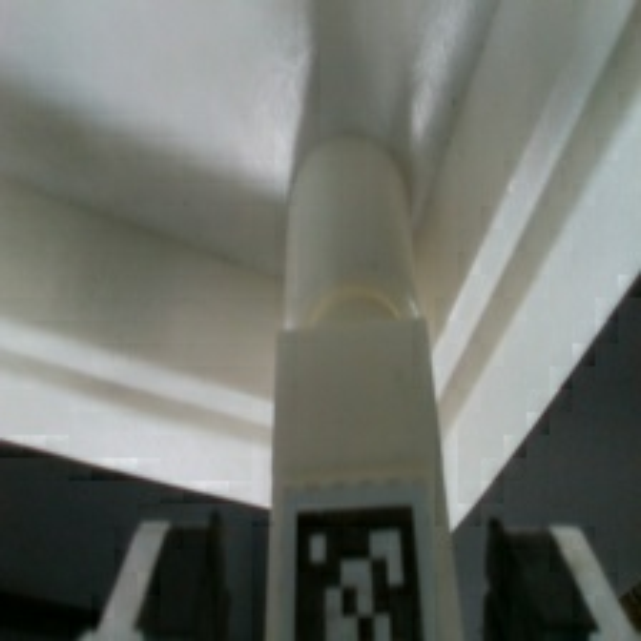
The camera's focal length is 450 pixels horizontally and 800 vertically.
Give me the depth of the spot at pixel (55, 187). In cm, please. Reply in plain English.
From where the picture was taken, the spot at pixel (55, 187) is about 12.4 centimeters away.

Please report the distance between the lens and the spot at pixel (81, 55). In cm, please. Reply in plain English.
The camera sees the spot at pixel (81, 55) at a depth of 10.6 centimeters.

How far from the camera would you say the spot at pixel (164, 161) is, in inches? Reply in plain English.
The range from the camera to the spot at pixel (164, 161) is 4.7 inches.

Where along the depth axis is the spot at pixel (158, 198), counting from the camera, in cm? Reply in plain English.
In camera coordinates, the spot at pixel (158, 198) has a depth of 12.6 centimeters.

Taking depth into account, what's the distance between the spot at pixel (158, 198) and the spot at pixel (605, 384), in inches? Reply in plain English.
Measured point to point, the spot at pixel (158, 198) and the spot at pixel (605, 384) are 6.2 inches apart.

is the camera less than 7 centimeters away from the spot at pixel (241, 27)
No

